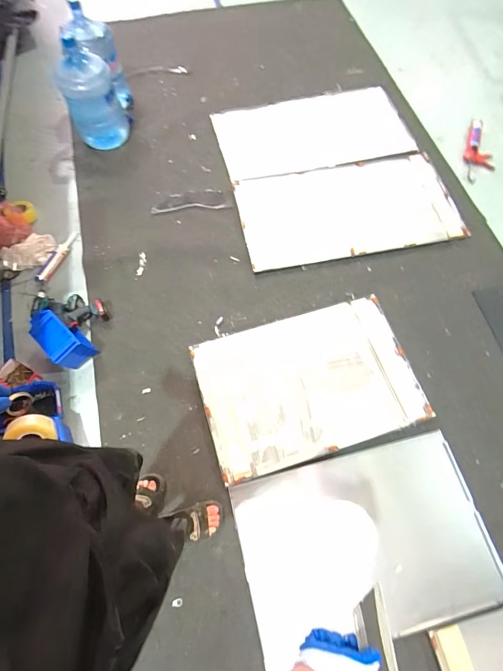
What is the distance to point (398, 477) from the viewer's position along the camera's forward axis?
1.271m

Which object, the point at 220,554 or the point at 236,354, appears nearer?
the point at 220,554

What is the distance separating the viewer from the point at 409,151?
1.796 m

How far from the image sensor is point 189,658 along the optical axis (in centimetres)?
103.8

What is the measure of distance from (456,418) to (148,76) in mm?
2465

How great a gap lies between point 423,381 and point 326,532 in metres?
0.697

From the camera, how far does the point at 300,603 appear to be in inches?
43.90

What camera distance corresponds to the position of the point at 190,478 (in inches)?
49.49

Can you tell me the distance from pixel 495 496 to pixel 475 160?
5.231ft

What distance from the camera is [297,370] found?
1437 millimetres

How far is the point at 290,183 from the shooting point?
177.9cm

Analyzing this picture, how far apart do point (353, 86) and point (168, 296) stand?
1.782 m

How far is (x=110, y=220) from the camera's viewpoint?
1.682 meters

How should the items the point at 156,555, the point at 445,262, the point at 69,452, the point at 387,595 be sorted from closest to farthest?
the point at 156,555 → the point at 69,452 → the point at 387,595 → the point at 445,262

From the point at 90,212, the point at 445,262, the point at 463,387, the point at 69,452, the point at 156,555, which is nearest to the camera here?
the point at 156,555

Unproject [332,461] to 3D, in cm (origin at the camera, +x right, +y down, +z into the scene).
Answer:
(30.7, 47.4, 130.8)

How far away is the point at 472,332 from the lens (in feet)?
4.785

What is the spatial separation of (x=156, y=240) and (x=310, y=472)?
1212mm

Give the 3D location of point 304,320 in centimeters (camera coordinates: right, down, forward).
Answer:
(22.5, -6.4, 148.1)

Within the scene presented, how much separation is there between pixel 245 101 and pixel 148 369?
5.905 ft

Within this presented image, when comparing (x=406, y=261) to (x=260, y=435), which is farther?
(x=406, y=261)

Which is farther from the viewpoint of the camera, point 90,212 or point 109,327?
point 90,212

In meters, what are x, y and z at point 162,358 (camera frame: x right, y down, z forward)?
(-0.368, 0.096, 1.442)
